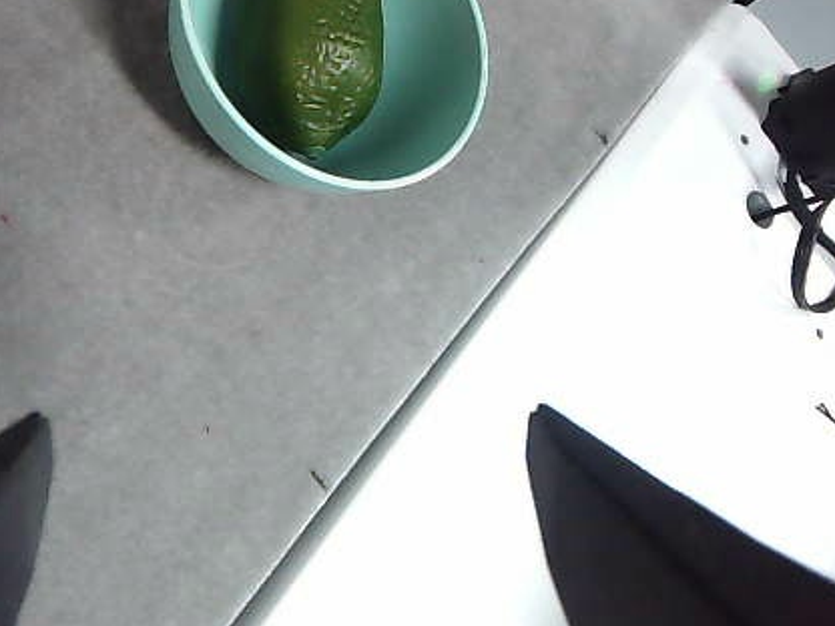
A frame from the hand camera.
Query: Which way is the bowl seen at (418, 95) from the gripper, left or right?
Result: right
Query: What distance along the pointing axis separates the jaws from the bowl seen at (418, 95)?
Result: ~24.1 centimetres
